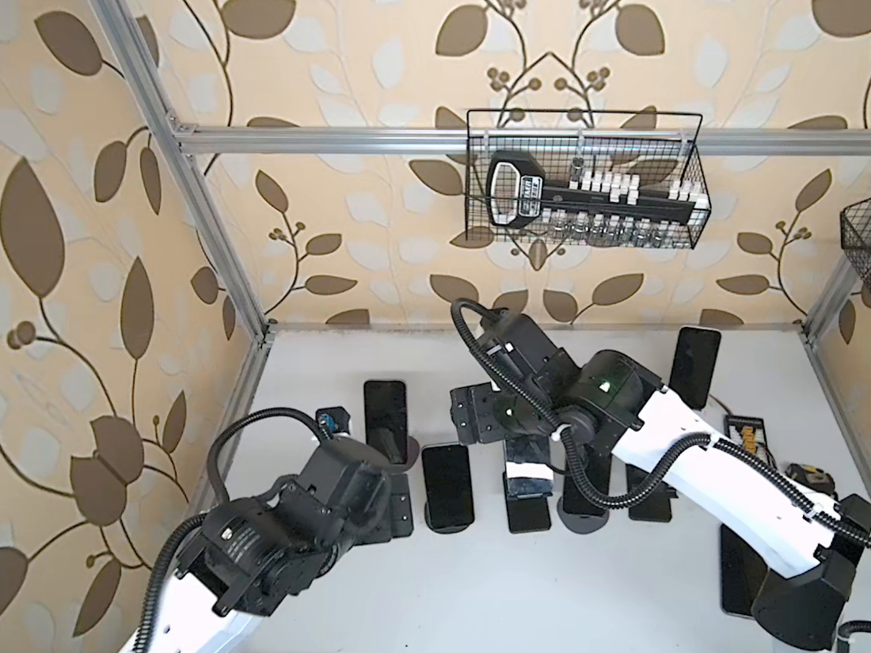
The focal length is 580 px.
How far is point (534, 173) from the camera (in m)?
0.835
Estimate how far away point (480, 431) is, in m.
0.644
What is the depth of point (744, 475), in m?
0.478
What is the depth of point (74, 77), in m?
0.756
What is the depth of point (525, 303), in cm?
122.3
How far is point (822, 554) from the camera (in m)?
0.450
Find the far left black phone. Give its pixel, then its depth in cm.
(385, 411), 97.3 cm
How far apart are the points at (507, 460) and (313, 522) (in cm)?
45.0
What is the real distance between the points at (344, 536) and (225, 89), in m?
0.760
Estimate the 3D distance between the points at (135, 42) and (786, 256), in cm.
114.1
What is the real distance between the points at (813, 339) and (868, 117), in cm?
47.1
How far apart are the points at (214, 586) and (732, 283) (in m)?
1.071
